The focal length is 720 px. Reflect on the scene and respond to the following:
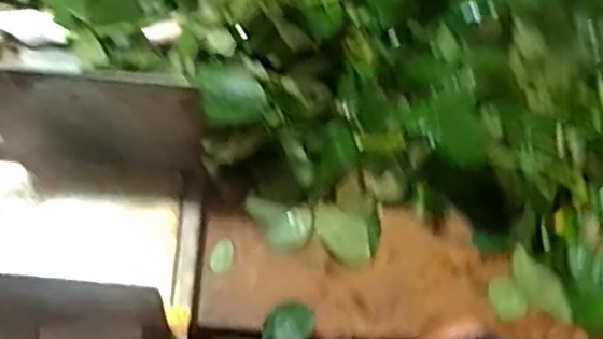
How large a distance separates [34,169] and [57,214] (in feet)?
0.17

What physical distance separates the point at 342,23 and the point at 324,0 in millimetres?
27

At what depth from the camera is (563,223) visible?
0.67 m

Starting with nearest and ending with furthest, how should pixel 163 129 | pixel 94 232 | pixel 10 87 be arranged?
1. pixel 10 87
2. pixel 163 129
3. pixel 94 232

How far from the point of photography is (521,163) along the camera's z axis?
0.66m

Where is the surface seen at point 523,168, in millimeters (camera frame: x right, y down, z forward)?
(191, 0, 656)

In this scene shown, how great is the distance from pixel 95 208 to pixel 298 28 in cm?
25.3

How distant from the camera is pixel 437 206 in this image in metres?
0.69

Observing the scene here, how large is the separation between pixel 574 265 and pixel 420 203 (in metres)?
0.14

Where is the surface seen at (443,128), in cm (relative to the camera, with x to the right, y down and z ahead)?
(11.2, -3.2, 59.8)

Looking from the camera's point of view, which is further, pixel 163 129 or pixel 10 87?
pixel 163 129

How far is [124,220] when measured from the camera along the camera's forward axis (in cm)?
64.7

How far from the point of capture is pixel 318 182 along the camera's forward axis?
65.9cm

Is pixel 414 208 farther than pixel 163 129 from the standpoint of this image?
Yes

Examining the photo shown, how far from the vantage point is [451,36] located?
69.7 centimetres

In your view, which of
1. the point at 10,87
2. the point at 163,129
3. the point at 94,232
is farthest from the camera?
the point at 94,232

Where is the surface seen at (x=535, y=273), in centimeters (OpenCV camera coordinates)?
(20.9, 9.5, 67.6)

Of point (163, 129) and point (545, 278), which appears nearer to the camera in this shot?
point (163, 129)

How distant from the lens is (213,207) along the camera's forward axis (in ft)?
2.35

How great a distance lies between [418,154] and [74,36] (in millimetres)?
349

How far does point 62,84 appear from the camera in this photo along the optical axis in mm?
523

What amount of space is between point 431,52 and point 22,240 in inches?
16.67

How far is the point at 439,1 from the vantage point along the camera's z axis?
2.311 feet
